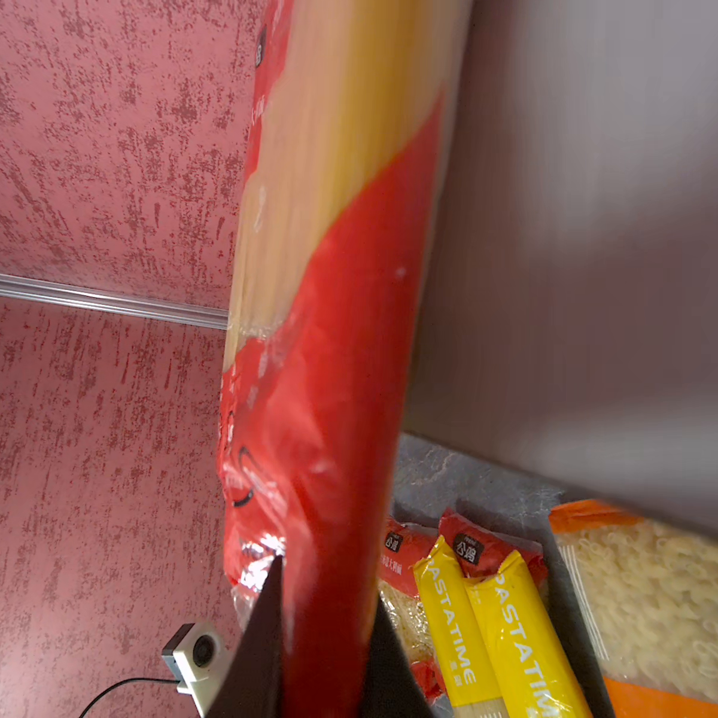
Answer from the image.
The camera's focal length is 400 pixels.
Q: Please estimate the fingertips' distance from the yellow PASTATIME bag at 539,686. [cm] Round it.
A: About 43 centimeters
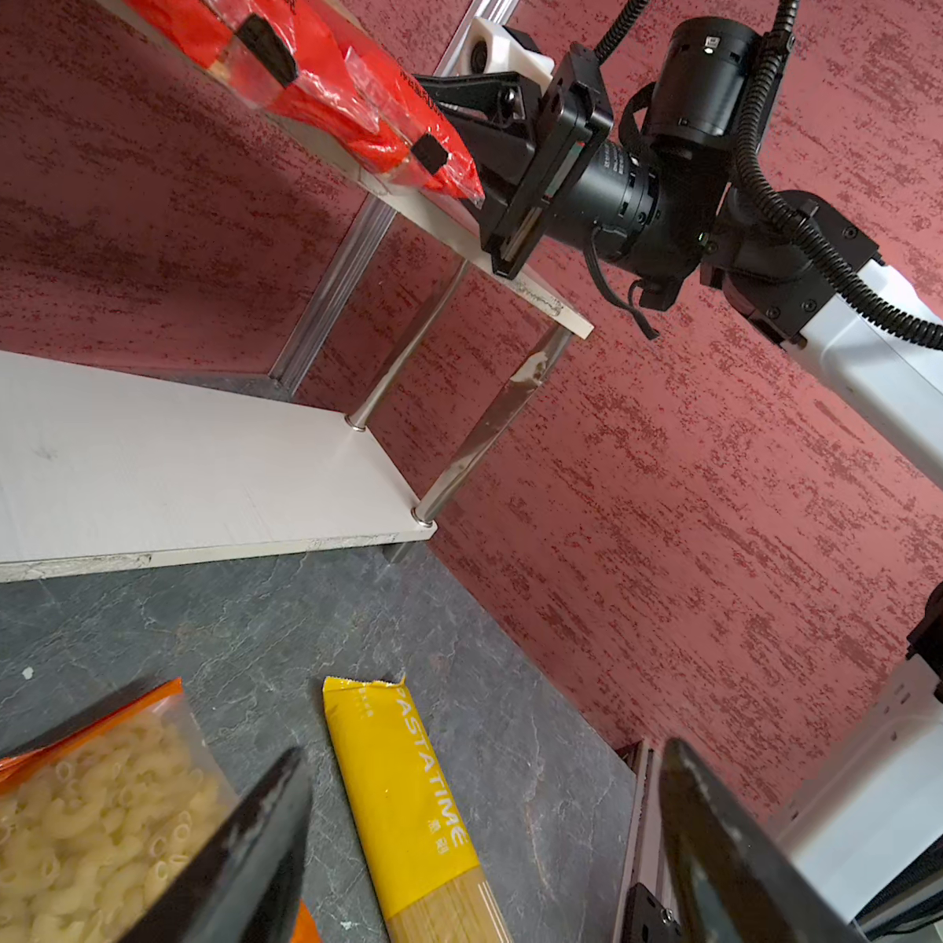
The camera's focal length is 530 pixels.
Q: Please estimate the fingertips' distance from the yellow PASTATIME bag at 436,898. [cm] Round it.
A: About 35 centimeters
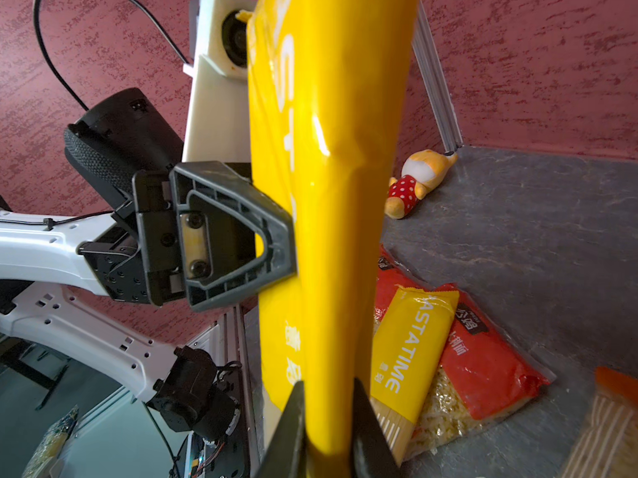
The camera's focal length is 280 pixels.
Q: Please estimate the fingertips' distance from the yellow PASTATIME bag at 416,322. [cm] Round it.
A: About 29 centimeters
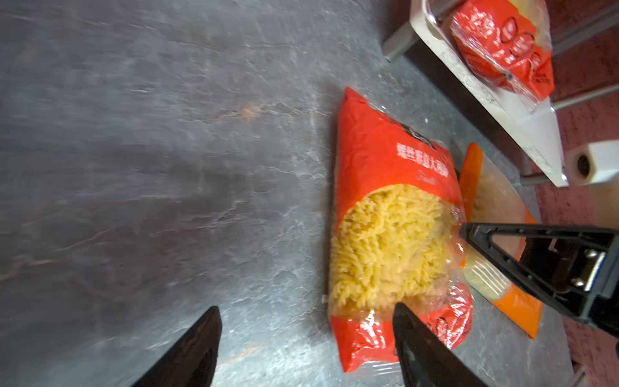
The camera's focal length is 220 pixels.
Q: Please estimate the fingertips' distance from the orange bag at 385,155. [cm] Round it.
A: About 14 centimeters
